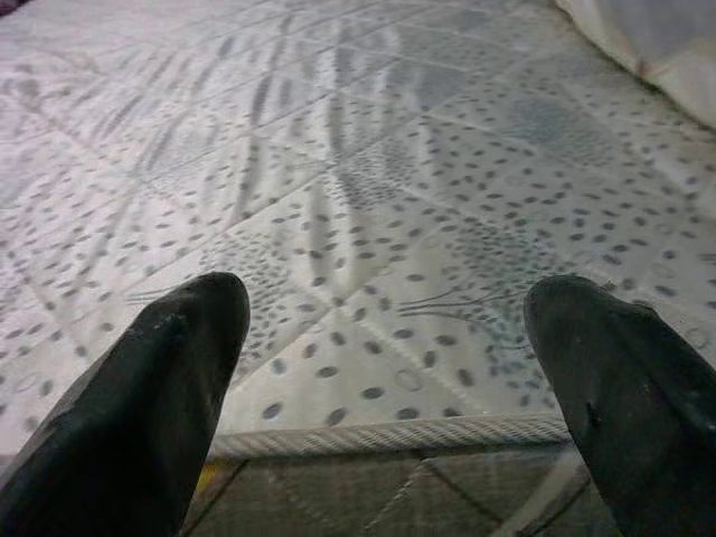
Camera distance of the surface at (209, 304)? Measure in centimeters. Maybe 8.3 centimeters.
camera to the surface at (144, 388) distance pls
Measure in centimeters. Roughly 6.1 centimeters.
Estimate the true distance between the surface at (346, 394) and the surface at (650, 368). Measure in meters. roughly 0.143 meters
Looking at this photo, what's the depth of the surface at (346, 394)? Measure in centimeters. Maybe 19.2 centimeters.
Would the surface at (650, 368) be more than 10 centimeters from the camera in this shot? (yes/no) no
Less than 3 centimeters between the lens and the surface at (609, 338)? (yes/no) no
